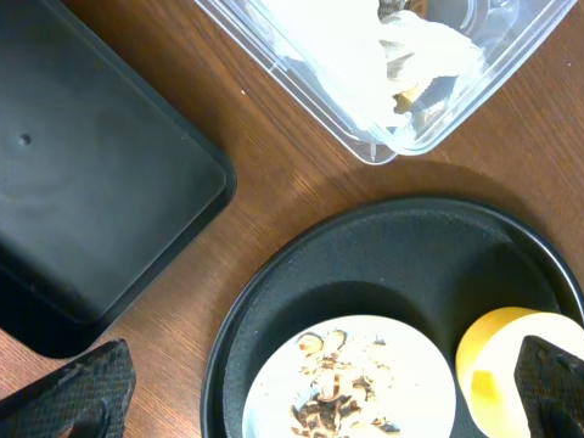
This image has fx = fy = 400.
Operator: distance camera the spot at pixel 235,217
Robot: The depth is 32.2 cm.
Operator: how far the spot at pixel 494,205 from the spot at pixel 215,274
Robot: That's roughly 25.2 cm.
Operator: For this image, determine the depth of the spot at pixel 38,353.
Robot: I'd say 29.1 cm.
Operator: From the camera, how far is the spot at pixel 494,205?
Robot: 34.2 cm.
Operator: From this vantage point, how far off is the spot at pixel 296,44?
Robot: Roughly 27.2 cm from the viewpoint.
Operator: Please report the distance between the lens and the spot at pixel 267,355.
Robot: I'd say 33.6 cm.
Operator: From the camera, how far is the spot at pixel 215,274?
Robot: Close to 32.7 cm.
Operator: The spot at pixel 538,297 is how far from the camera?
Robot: It's roughly 35.2 cm from the lens.
